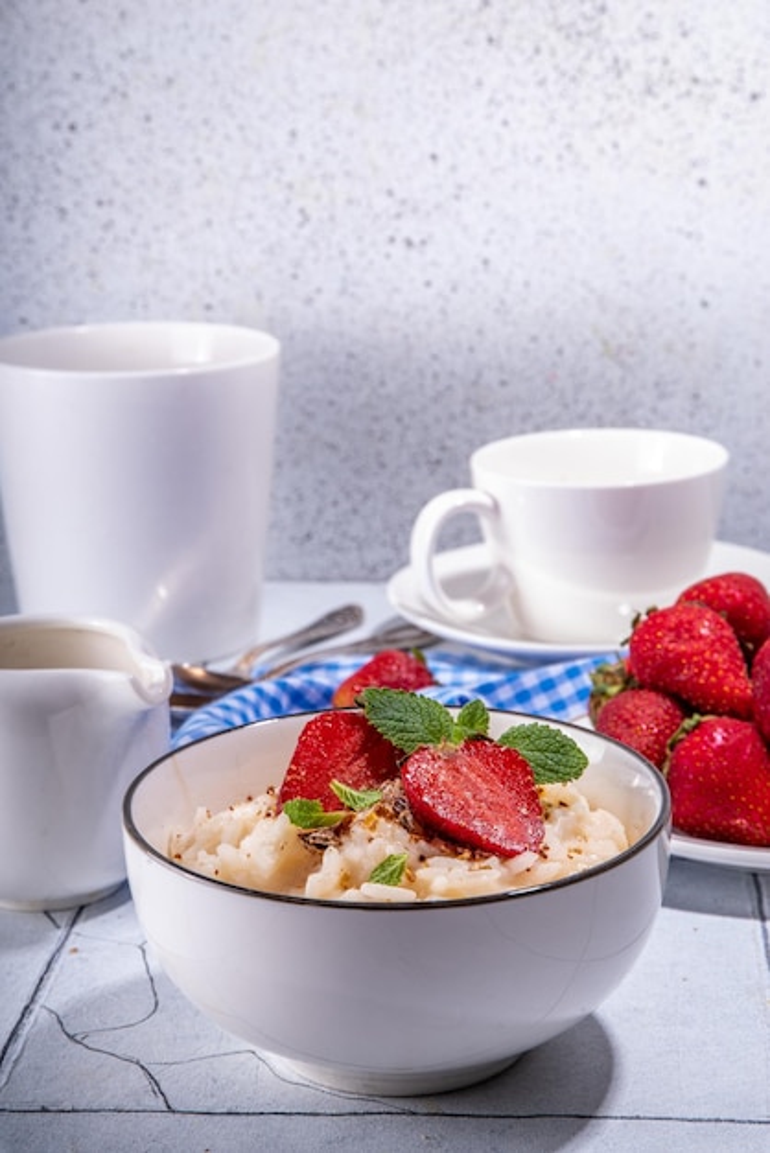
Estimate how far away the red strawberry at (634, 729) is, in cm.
75.3
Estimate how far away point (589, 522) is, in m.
0.911
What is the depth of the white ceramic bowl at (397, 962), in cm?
59.1
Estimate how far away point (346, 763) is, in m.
0.655
